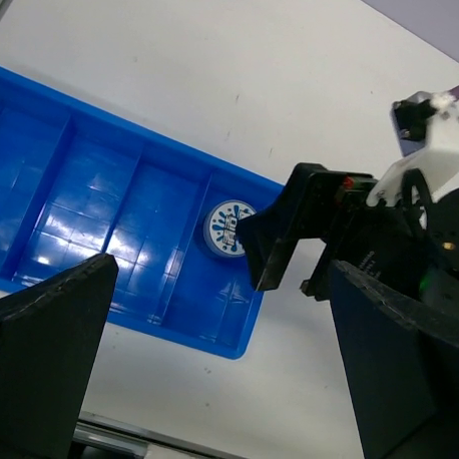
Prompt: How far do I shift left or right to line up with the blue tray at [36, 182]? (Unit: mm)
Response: It's 223 mm left.

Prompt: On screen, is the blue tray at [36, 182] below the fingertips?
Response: No.

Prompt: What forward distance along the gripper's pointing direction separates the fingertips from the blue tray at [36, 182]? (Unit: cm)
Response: About 23.4 cm.

